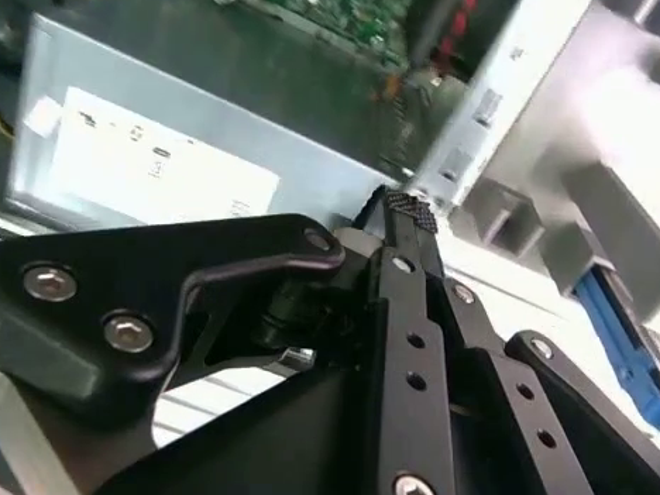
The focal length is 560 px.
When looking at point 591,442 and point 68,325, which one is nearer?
point 68,325

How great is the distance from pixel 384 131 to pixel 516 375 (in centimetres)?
16.9

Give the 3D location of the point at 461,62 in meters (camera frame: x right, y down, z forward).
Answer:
(0.044, -0.062, 0.185)

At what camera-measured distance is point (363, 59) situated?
0.325 m

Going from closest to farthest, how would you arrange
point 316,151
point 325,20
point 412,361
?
point 412,361 → point 316,151 → point 325,20

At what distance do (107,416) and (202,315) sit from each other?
0.027m

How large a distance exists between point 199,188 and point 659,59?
0.917 ft

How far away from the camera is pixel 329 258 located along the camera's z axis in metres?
0.110

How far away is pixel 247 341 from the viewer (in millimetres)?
107

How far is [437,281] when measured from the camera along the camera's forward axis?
125mm

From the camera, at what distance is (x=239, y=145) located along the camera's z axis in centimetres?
20.9

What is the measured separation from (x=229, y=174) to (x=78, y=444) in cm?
15.7

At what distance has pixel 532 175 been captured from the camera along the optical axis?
36.6 cm

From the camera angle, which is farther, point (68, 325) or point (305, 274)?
point (305, 274)

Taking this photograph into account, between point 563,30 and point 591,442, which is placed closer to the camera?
point 591,442

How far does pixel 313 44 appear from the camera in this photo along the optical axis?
0.317 m

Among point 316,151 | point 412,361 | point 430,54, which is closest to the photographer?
point 412,361

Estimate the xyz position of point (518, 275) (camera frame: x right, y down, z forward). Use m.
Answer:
(0.142, 0.021, 0.414)

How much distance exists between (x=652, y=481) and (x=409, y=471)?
0.050 meters

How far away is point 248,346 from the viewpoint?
0.351 ft

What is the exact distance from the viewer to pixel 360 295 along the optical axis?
11.2 cm

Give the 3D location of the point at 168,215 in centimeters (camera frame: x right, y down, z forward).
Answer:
(-6.4, -1.3, 22.6)

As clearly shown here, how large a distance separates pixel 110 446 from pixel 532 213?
1.074 ft
